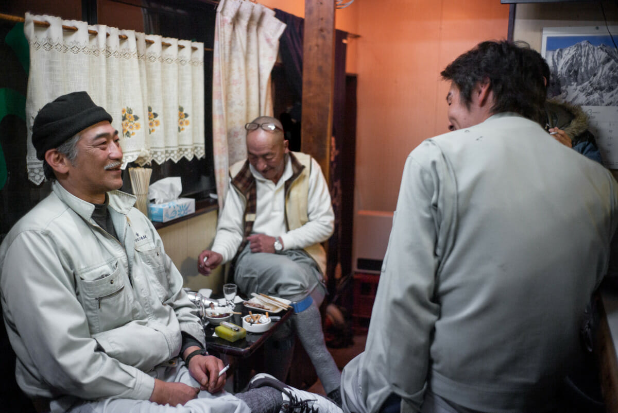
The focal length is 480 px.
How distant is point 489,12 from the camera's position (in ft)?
13.9

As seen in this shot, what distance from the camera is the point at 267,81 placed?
10.3 feet

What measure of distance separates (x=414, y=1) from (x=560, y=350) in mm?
3977

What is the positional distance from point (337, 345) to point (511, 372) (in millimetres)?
2600

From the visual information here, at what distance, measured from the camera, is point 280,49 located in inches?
135

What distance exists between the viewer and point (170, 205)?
2408 mm

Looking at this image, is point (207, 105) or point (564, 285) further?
point (207, 105)

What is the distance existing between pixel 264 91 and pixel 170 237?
46.6 inches

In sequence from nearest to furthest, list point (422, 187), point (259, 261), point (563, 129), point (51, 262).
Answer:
point (422, 187) < point (51, 262) < point (563, 129) < point (259, 261)

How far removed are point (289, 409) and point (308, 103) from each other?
1.96m

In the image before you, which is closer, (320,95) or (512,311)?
(512,311)

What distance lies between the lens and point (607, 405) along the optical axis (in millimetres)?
1417

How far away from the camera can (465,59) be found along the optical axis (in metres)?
1.30

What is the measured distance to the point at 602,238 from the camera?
120cm

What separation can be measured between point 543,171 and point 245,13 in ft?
7.44

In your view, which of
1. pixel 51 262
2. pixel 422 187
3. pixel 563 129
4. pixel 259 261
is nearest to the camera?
pixel 422 187

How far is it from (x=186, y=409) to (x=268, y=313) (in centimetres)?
75

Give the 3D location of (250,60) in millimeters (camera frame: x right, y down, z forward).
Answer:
(-372, -930, 3080)

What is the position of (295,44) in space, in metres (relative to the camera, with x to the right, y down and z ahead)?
(-0.10, -1.14, 3.39)

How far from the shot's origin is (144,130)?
223 cm

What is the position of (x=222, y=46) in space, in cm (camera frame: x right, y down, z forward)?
(-50, -92, 278)

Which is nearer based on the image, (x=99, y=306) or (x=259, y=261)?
(x=99, y=306)

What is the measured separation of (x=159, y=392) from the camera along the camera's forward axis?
5.25ft
